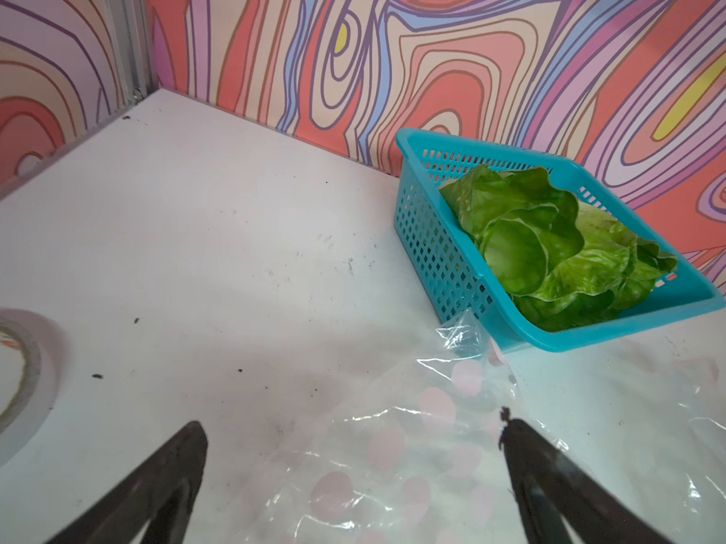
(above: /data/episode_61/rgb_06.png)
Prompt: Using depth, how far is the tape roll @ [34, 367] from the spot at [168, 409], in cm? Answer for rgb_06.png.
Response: That's roughly 7.6 cm.

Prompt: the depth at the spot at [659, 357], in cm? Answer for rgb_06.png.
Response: 43.7 cm.

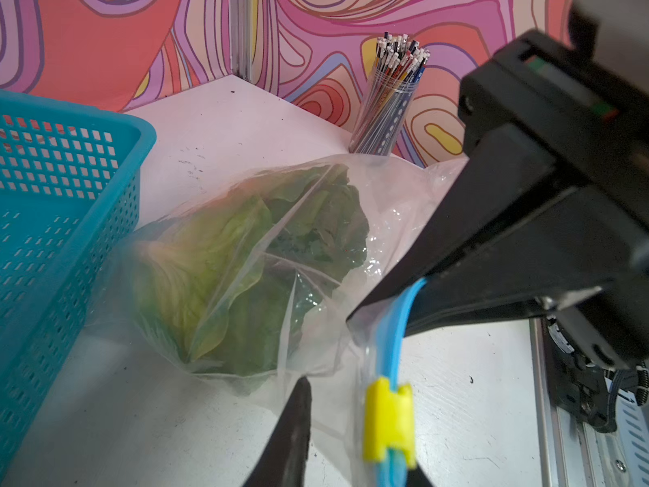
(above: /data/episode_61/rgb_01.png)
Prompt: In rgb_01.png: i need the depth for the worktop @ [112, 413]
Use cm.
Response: 22.5 cm.

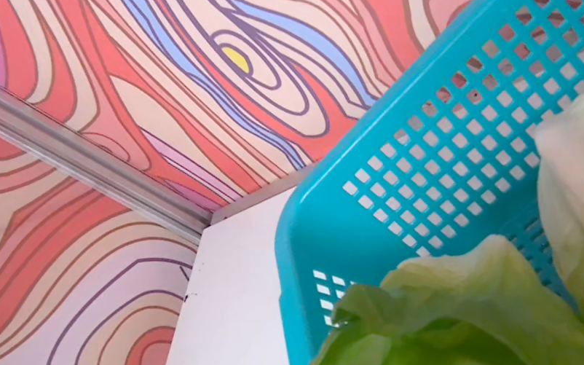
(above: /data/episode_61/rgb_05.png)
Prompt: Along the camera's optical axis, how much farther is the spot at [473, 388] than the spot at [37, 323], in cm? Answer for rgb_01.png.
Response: That's about 14.0 cm.

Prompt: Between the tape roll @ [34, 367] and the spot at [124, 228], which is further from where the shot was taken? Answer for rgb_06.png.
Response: The spot at [124, 228], by depth.

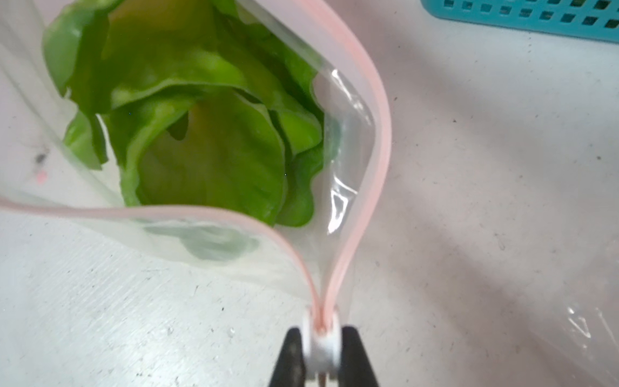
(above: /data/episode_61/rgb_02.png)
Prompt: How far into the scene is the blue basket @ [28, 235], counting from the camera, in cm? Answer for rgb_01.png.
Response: Looks like 30.0 cm.

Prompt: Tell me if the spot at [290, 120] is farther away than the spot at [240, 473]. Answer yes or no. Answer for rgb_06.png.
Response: yes

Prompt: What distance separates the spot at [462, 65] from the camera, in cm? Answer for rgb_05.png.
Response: The camera is 27.3 cm from the spot at [462, 65].

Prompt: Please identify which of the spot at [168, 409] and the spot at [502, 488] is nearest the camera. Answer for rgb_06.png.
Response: Looks like the spot at [168, 409].

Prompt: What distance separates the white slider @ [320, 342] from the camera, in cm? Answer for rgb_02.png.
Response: 9.2 cm.

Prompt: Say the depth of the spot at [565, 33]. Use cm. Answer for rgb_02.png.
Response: It's roughly 20.4 cm from the lens.

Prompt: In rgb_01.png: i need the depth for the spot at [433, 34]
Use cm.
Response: 47.9 cm from the camera.

